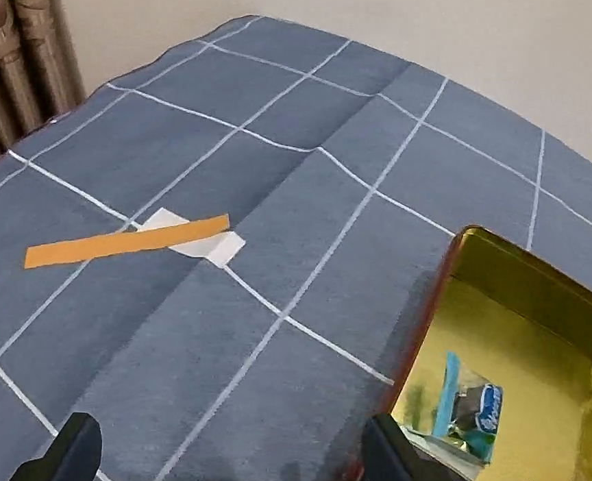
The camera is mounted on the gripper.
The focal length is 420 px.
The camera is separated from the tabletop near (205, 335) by 0.208m.
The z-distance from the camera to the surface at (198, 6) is 0.569m.
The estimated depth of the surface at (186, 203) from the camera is 0.280m.
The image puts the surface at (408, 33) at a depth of 0.449m.
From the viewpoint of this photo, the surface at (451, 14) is 0.405m away.
